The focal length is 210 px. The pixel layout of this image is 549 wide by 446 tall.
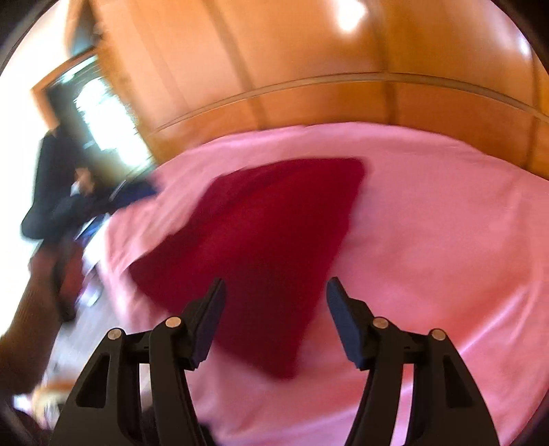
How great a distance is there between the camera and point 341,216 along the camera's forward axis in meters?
0.275

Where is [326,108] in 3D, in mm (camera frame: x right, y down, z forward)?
(138, -332, 493)

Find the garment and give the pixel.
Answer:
(275, 247)

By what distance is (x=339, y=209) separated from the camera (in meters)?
0.280

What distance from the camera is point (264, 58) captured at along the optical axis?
433mm

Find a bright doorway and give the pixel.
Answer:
[100,113]

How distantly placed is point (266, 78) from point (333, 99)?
0.203 m

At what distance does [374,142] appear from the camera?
1.191 ft

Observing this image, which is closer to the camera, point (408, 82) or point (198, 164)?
point (408, 82)

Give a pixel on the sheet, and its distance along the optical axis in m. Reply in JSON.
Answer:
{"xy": [439, 220], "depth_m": 0.222}

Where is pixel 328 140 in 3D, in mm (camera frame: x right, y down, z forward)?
(117, -201, 426)

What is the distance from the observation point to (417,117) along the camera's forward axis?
0.362 metres

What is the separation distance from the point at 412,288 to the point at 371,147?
0.283 meters

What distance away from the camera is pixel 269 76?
18.97 inches

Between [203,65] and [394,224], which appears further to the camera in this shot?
[203,65]

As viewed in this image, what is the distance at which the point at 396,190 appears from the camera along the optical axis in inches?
11.00

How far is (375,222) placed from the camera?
0.873 feet

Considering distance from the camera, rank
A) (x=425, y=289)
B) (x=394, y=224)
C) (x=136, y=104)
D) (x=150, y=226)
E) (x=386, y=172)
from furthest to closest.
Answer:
1. (x=136, y=104)
2. (x=150, y=226)
3. (x=386, y=172)
4. (x=394, y=224)
5. (x=425, y=289)

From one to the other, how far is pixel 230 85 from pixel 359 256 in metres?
0.646

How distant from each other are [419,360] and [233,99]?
772mm
